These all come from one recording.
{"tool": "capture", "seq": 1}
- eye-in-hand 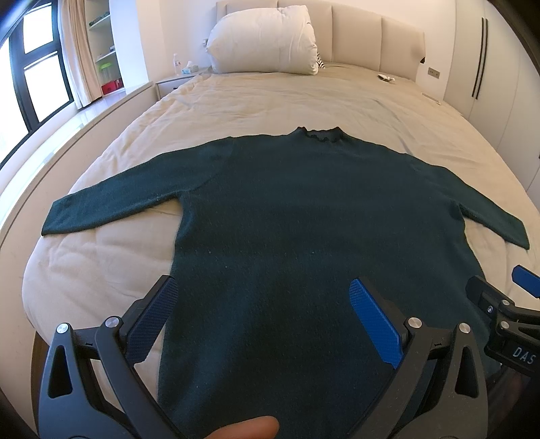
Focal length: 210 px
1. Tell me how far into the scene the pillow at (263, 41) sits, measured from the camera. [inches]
35.3 inches
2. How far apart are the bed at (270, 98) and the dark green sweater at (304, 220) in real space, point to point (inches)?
25.6 inches
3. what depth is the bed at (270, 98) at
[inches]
29.6 inches
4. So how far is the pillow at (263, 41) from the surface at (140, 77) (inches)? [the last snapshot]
55.7 inches
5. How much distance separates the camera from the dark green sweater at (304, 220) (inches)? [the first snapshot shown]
12.8 inches
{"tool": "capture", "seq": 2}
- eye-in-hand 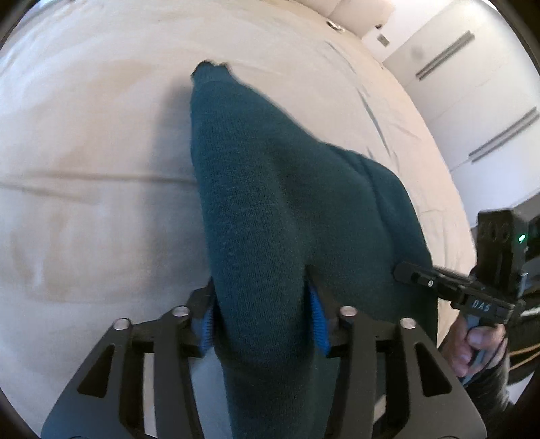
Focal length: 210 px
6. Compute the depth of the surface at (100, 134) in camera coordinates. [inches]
4.4 inches
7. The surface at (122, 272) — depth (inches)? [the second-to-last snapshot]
9.6 inches
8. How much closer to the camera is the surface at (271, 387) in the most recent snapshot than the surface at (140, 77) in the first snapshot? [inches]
53.8 inches
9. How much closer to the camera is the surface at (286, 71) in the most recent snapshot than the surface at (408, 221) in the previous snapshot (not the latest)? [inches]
2.3 inches
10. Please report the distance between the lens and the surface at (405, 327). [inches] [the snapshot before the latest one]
2.4 inches
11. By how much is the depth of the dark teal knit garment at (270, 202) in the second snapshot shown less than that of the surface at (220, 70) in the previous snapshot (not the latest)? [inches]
38.8 inches
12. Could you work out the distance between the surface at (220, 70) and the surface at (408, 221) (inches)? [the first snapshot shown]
53.3 inches
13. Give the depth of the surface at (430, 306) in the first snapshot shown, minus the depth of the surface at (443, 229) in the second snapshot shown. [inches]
-6.4 inches
